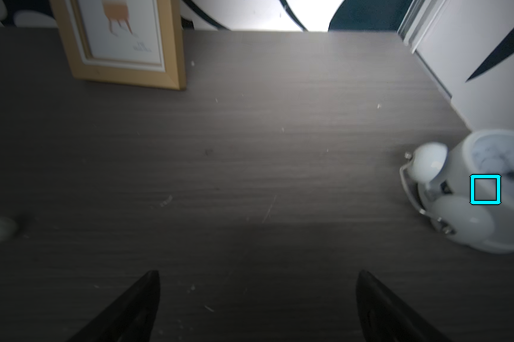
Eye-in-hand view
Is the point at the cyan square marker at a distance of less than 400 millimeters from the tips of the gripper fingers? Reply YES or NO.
YES.

